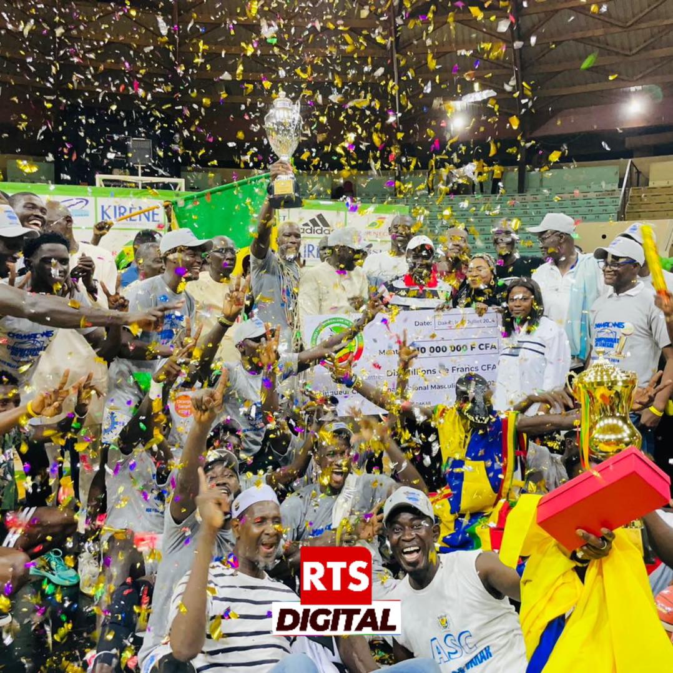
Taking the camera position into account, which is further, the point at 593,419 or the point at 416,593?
the point at 416,593

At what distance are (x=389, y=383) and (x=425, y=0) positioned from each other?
10.7m

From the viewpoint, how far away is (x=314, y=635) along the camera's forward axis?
8.50 ft

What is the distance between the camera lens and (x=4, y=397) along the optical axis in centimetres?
288

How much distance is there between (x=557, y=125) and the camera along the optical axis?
48.5ft

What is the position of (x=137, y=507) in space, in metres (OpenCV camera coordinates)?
(-0.84, 0.72, 3.28)

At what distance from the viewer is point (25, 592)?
11.2ft

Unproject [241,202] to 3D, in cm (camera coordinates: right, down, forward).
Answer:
(-63, -89, 519)

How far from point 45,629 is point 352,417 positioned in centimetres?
163

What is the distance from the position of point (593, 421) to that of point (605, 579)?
40cm

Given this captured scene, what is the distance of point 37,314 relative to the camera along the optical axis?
2.84 m

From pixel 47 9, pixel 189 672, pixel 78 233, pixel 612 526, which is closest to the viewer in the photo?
pixel 612 526

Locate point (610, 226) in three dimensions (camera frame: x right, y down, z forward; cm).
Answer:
(293, -117, 830)

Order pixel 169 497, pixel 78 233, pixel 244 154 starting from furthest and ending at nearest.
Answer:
pixel 244 154 → pixel 78 233 → pixel 169 497

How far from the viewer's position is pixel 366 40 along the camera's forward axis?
44.4 ft

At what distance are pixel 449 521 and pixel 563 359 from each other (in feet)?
3.44

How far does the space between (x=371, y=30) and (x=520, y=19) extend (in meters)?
2.56

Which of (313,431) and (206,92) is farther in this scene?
(206,92)

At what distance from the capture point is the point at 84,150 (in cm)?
1294

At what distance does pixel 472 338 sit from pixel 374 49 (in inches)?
420

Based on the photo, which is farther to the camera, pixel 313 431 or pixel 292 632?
pixel 313 431

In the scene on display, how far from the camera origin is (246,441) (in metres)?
3.54

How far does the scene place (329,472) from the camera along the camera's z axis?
3.44 m
